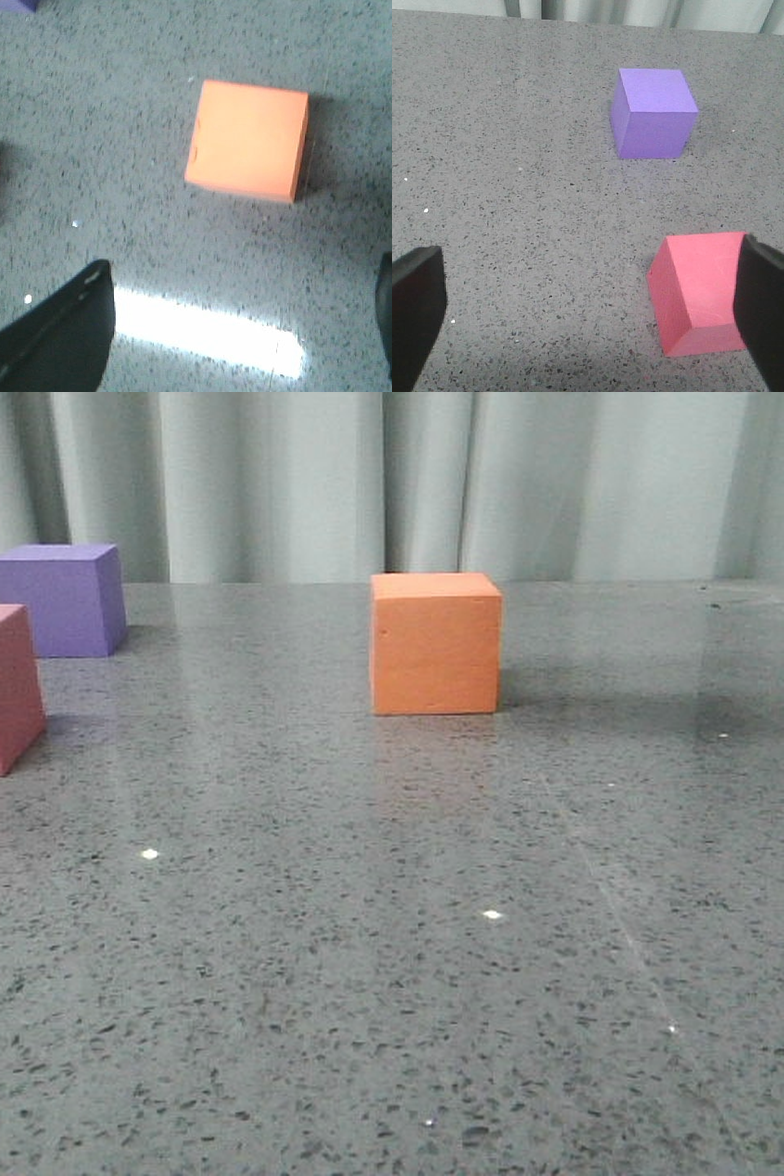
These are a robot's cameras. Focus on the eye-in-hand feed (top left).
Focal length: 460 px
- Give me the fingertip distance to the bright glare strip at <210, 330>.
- 19.8 cm
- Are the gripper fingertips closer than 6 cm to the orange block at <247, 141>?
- No
